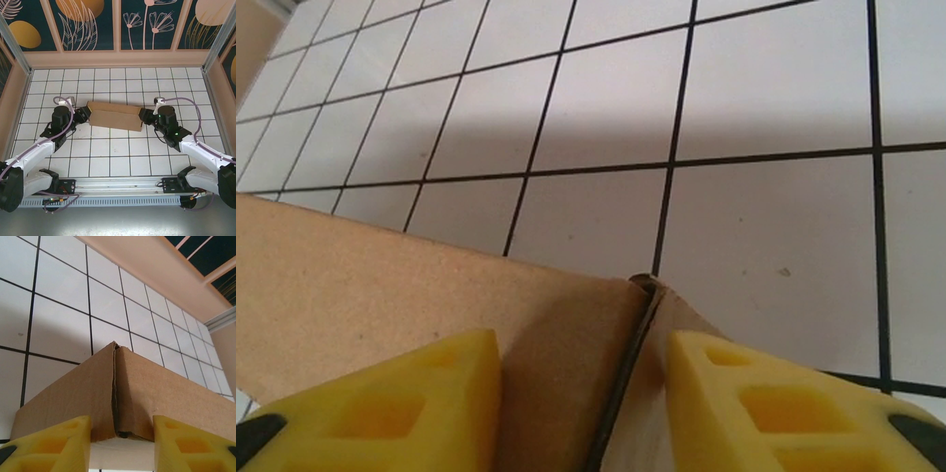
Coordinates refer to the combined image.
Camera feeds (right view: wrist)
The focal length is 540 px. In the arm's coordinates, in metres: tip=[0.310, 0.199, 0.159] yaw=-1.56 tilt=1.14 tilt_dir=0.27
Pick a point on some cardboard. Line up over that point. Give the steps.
Cardboard: pixel (341, 267)
Where the gripper would land: (584, 363)
Error right in the picture ≈ -0.075 m
Error up in the picture ≈ 0.036 m
Picture right, in the arm's axes = (cos(yaw), sin(yaw)) = (cos(-1.56), sin(-1.56)) = (0.011, -1.000)
Picture up, in the arm's axes = (-sin(yaw), cos(yaw)) = (1.000, 0.011)
Move = error right × picture right + error up × picture up = -0.075 × (0.011, -1.000) + 0.036 × (1.000, 0.011) = (0.035, 0.075) m
Goal = tip + move = (0.310, 0.199) + (0.035, 0.075) = (0.345, 0.274) m
Length of the move = √(0.035² + 0.075²) = 0.083 m
Lined up to begin with (within 0.02 m)? 0.083 ≥ 0.02, so no
